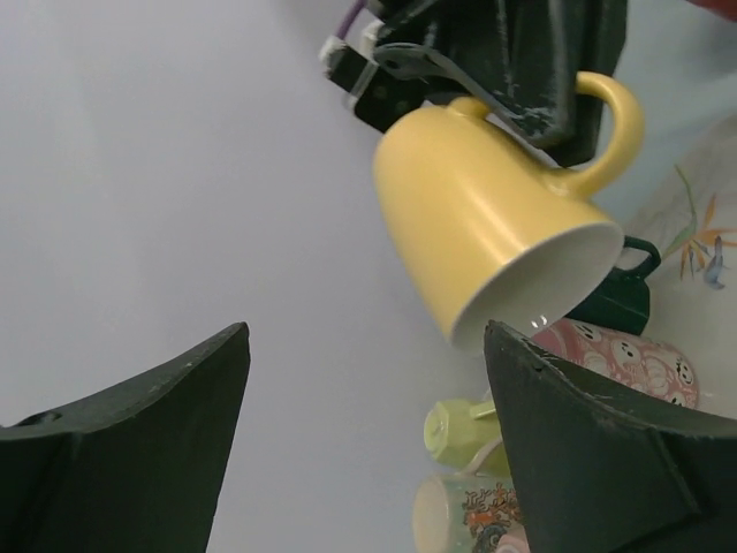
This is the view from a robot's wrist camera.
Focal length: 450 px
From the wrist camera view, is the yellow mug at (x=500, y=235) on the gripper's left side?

Nope.

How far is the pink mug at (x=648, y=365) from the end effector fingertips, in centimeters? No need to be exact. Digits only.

28

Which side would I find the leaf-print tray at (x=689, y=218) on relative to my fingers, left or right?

right

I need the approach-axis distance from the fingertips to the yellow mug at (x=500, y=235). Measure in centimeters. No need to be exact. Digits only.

3

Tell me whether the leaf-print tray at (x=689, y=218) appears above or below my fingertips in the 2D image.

Above.

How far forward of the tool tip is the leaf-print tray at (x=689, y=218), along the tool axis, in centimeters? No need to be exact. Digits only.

20

